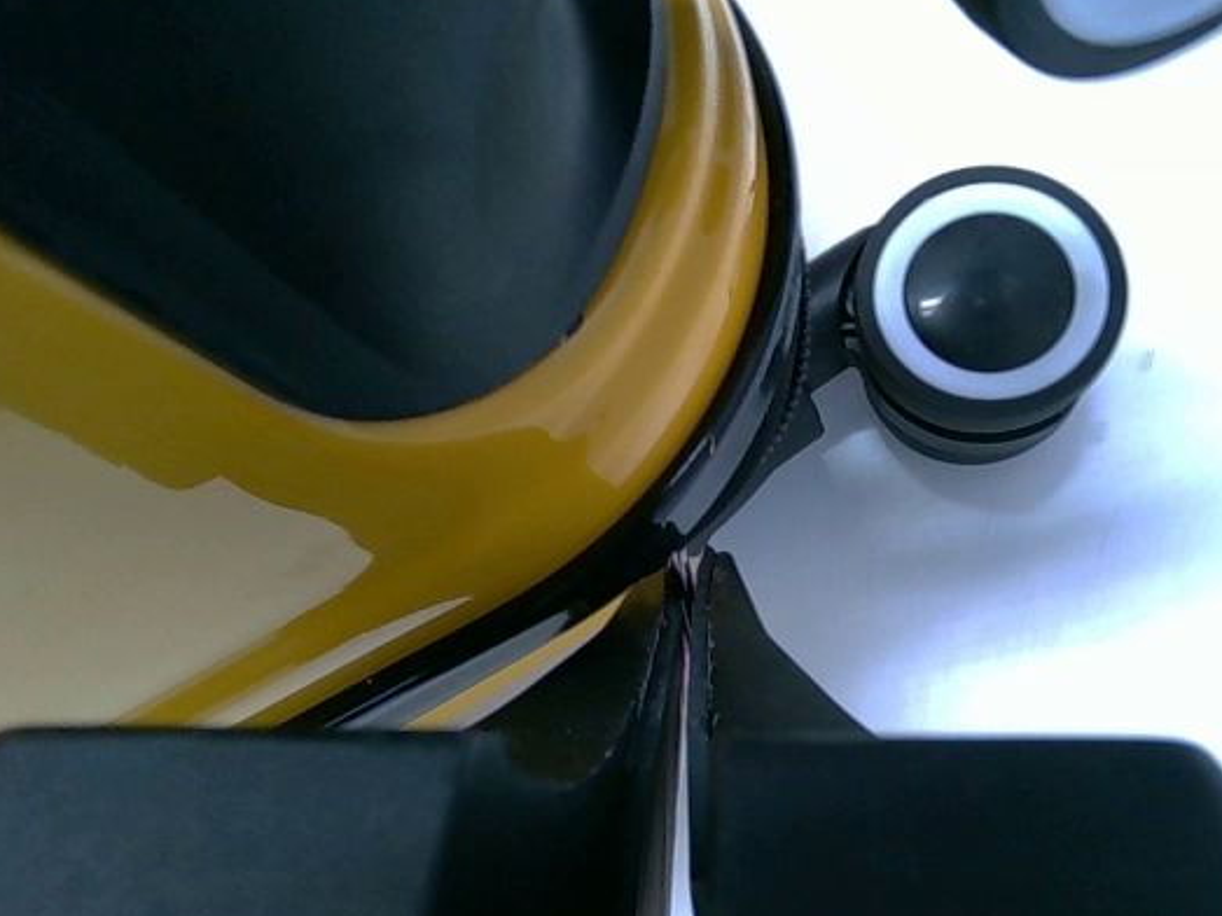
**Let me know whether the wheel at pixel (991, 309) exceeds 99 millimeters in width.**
nope

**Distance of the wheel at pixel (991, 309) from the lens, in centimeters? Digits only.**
18.0

